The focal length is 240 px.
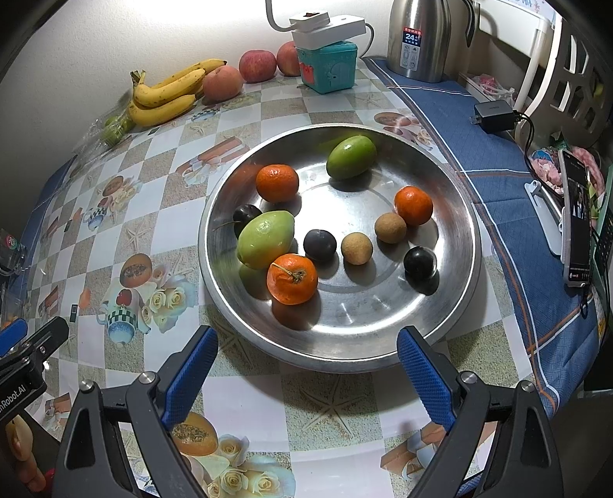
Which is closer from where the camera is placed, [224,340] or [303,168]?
[224,340]

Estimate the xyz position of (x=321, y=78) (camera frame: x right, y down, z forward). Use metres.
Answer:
(0.023, -0.268, 0.304)

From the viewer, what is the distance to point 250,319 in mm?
158

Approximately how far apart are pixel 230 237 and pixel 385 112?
27.7 cm

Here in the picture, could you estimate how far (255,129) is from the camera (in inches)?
11.48

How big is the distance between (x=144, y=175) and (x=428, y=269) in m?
0.384

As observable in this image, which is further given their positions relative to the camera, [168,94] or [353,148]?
[168,94]

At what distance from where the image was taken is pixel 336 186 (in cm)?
23.5

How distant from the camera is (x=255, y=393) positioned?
0.501 feet

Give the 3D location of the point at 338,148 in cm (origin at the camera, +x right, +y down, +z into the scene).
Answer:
(3.1, -9.9, 21.9)

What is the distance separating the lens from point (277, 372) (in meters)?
0.160

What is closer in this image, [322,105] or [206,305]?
[206,305]

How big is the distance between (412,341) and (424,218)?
0.426 ft

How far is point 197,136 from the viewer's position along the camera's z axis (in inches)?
12.06

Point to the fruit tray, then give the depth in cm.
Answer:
(458, 298), 14.3 cm

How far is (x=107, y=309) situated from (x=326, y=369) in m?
0.249

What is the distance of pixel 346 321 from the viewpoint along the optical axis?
0.571ft

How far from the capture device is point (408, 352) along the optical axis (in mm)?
92
